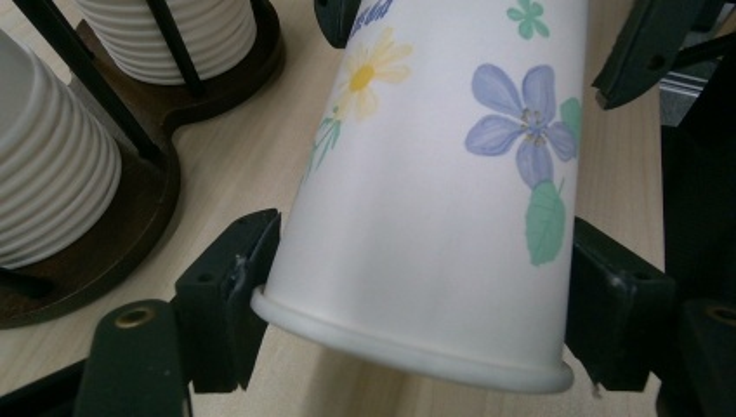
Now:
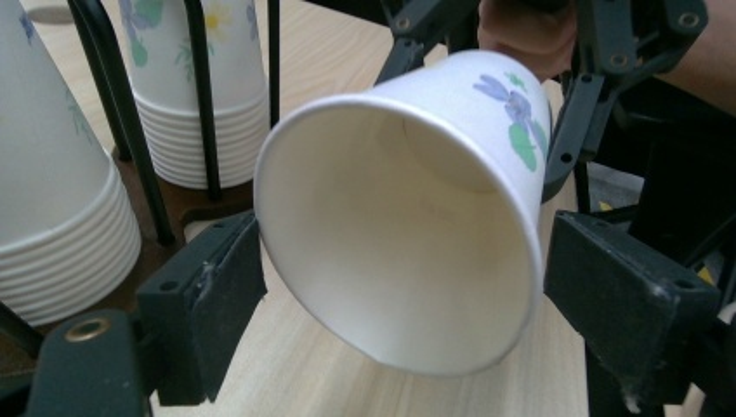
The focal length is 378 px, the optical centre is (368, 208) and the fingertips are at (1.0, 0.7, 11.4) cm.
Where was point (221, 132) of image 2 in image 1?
[178, 11]
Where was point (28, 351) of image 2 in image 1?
[25, 293]
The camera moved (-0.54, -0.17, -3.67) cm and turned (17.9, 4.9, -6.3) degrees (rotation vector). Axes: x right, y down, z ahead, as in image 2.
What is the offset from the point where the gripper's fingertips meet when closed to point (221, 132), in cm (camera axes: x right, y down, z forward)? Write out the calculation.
Same point in image 1: (178, 11)
Lens distortion: small
Without the rotation = (178, 11) rotated by (-17.9, -4.9, 6.3) degrees = (175, 120)
Disparity in x = 175 - 221 = -46 px
Pixels from centre = 175 - 368 = -193 px
Depth = (focal length * move right - pixels from centre * move ahead) / disparity = (378 * (-0.54) - (-193) * (-3.67)) / (-46) = (-204.12 - 708.31) / (-46) = -912.43 / (-46) = 19.8 cm
Right of the camera = (x - centre x) * depth / focal length = (221 - 368) * 19.8 / 378 = -7.7 cm
Down from the camera = (y - centre y) * depth / focal length = (132 - 208) * 19.8 / 378 = -4.0 cm
From the fingertips = (right, down, depth) - fingertips = (-7.7, -4.0, 19.8) - (1.0, 0.7, 11.4) = (-8.7, -4.7, 8.4) cm
Would the fingertips close on that exact spot? no
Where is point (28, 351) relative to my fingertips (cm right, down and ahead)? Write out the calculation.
Same point in image 1: (25, 293)
Lens distortion: small
Without the rotation = (25, 293) rotated by (-17.9, -4.9, 6.3) degrees = (-104, 395)
Disparity in x = -104 - 28 = -132 px
Pixels from centre = -104 - 368 = -472 px
Depth = (focal length * move right - pixels from centre * move ahead) / disparity = (378 * (-0.54) - (-472) * (-3.67)) / (-132) = (-204.12 - 1732.24) / (-132) = -1936.36 / (-132) = 14.7 cm
Right of the camera = (x - centre x) * depth / focal length = (28 - 368) * 14.7 / 378 = -13.2 cm
Down from the camera = (y - centre y) * depth / focal length = (351 - 208) * 14.7 / 378 = 5.6 cm
From the fingertips = (right, down, depth) - fingertips = (-13.2, 5.6, 14.7) - (1.0, 0.7, 11.4) = (-14.2, 4.9, 3.3) cm
Would the fingertips close on that exact spot? no
